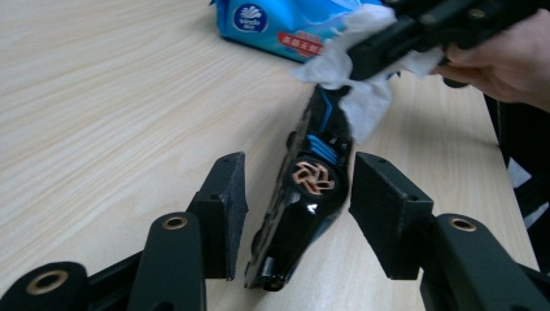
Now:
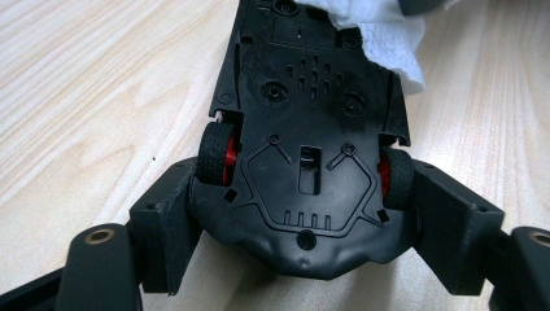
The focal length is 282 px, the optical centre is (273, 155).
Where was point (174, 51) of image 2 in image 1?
[205, 134]
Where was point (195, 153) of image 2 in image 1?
hidden
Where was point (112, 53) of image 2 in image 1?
[155, 127]
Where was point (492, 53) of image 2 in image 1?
[412, 171]
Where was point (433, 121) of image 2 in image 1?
hidden
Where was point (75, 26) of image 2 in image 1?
[123, 100]
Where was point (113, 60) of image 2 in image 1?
[156, 133]
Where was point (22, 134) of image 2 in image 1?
[80, 182]
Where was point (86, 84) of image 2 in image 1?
[135, 149]
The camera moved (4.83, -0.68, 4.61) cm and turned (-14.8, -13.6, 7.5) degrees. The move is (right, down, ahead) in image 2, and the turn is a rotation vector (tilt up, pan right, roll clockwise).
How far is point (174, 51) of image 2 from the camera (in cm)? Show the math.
Match in image 1: (205, 134)
Lens distortion: small
With the camera's turn undone = (205, 134) rotated by (14.8, 13.6, -7.5) degrees = (265, 64)
Parallax in x = 265 − 174 = 91 px
Pixels from centre = 265 − 273 = -8 px
Depth = (focal length × move right − pixels from centre × move ahead) / parallax = (282 × 4.83 − (-8) × 4.61) / 91 = (1362.06 − (-36.88)) / 91 = 1398.94 / 91 = 15.4 cm
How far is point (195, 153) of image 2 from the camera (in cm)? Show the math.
Match in image 1: hidden, so can't triangulate
Depth by eye ≈ 12.3 cm
